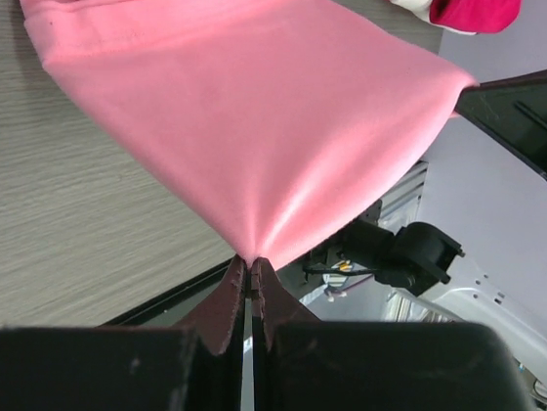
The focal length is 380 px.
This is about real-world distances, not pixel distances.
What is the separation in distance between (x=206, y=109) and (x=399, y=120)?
10.7 centimetres

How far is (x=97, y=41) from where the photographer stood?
0.202m

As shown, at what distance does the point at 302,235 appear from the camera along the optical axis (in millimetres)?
156

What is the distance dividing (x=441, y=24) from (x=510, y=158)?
1.127ft

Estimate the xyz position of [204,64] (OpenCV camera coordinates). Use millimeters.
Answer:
(-40, -81, 220)

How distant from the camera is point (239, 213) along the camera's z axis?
147mm

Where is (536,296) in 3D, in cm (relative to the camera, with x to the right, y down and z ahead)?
(49.5, 17.0, 72.9)

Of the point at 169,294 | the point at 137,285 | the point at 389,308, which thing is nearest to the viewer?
the point at 137,285

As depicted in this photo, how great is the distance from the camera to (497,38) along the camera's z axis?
2.107 ft

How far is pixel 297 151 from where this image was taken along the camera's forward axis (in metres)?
0.181

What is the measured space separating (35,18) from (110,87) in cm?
5.1

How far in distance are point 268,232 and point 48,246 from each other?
180 millimetres

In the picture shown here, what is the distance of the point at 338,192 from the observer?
0.177 m

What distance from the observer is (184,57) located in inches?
8.65

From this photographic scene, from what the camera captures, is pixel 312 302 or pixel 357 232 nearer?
pixel 357 232

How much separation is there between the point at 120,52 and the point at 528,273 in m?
0.795

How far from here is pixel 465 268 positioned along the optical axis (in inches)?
18.86

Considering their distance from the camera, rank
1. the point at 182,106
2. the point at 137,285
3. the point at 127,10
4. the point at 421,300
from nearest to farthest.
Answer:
the point at 182,106 < the point at 127,10 < the point at 137,285 < the point at 421,300

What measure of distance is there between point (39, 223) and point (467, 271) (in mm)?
461

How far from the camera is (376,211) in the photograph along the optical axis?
0.645 metres

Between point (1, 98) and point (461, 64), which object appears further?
point (461, 64)

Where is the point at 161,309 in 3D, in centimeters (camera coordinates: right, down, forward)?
(-10.2, 9.5, 34.4)

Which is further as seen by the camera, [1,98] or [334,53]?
[334,53]
